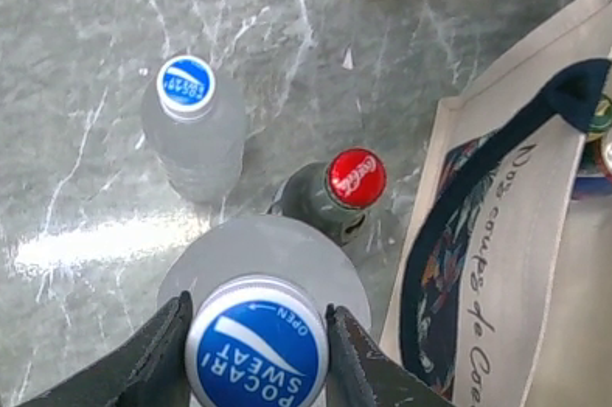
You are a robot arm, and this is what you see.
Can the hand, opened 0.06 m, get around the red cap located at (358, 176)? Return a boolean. true
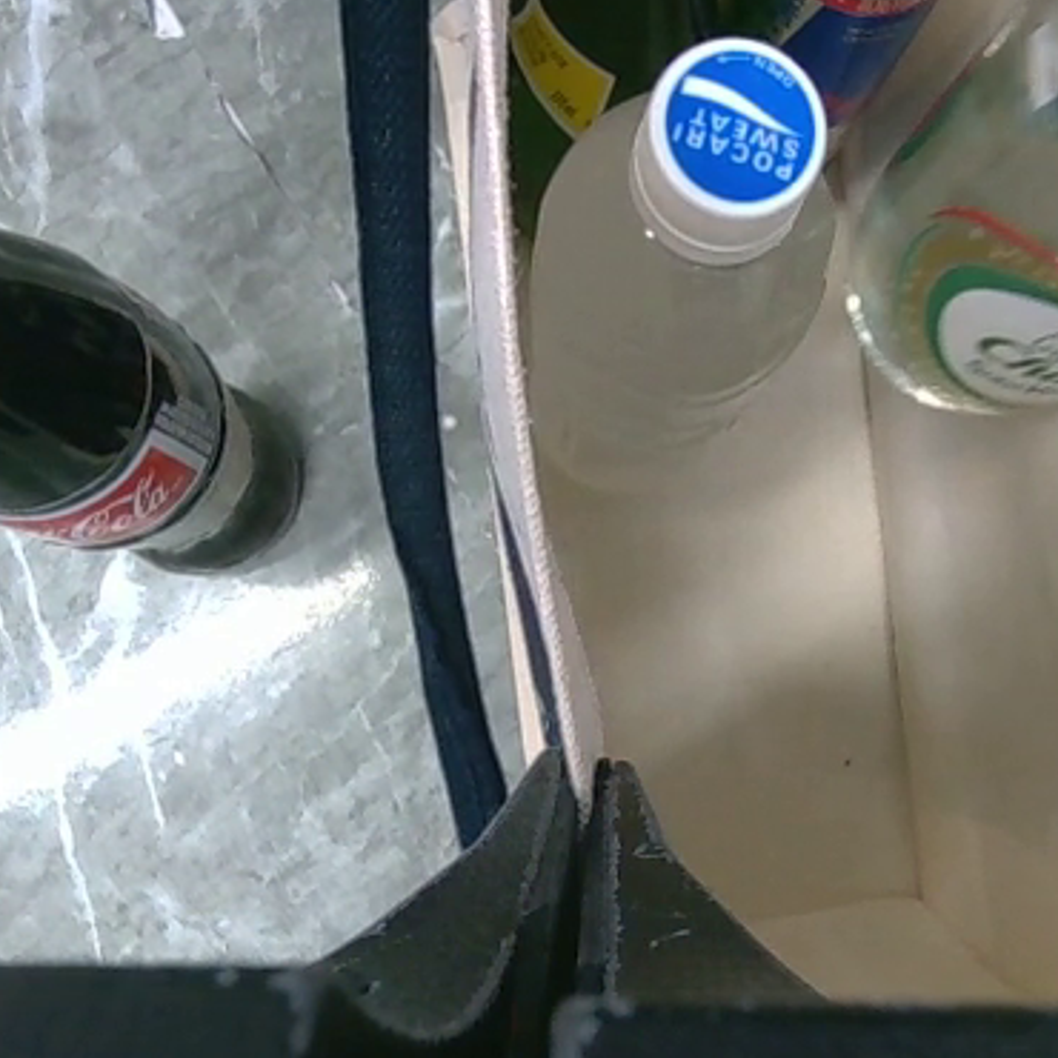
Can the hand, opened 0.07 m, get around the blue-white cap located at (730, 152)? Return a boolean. true
